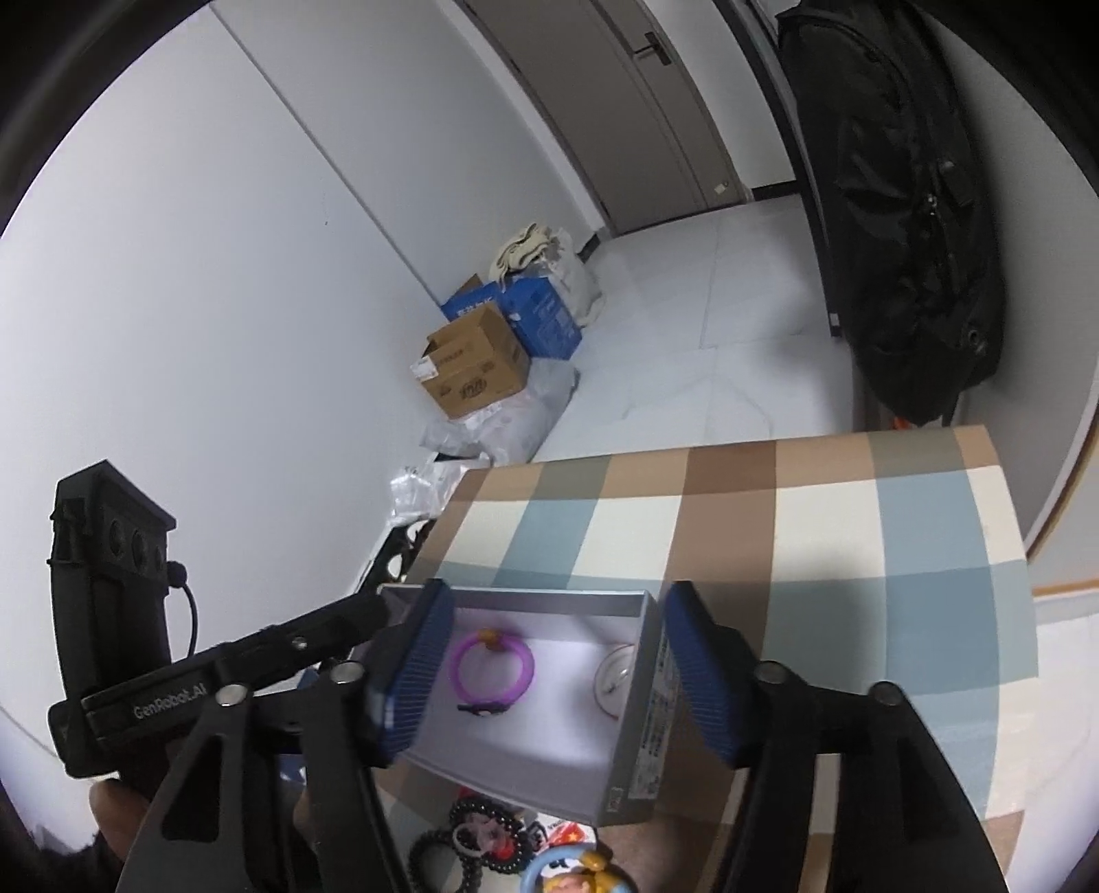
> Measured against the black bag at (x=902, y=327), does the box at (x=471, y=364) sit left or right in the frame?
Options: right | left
left
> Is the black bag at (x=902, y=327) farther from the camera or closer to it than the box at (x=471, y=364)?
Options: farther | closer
closer
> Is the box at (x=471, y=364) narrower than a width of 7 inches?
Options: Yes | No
No
